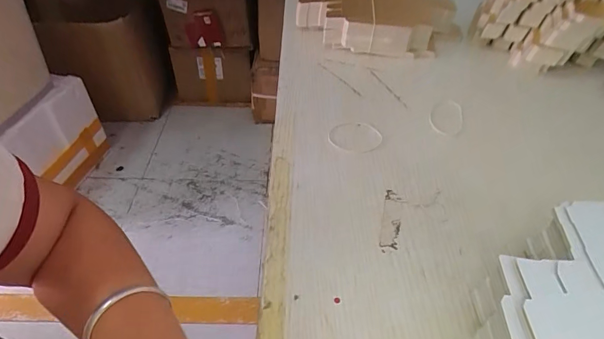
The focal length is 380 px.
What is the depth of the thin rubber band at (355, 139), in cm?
43.9
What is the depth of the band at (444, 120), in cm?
45.9
